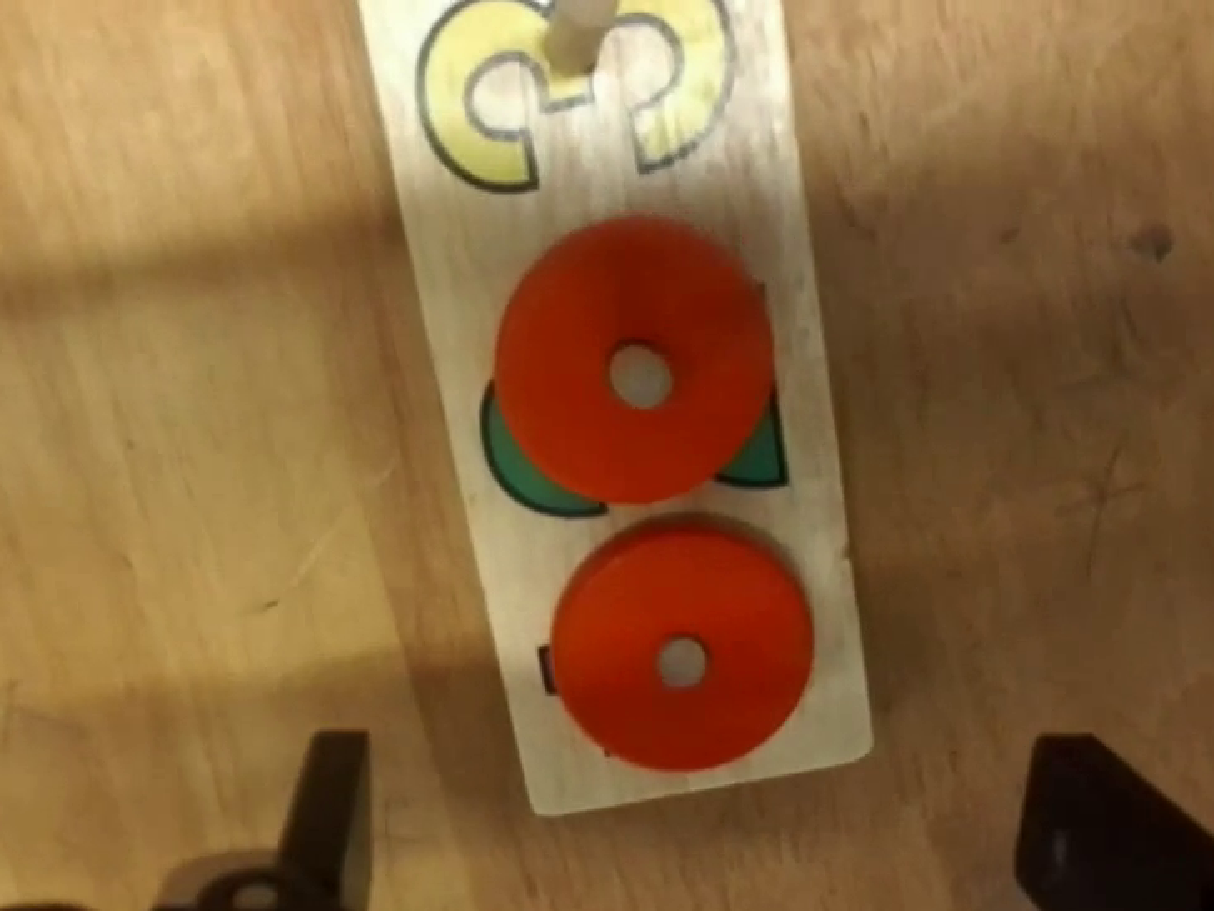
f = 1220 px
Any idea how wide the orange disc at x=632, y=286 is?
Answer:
36 millimeters.
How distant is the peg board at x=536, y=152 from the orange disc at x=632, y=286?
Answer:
30 millimeters.
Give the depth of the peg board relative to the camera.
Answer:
172 millimeters.
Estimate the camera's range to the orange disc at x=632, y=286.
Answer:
156 millimeters.
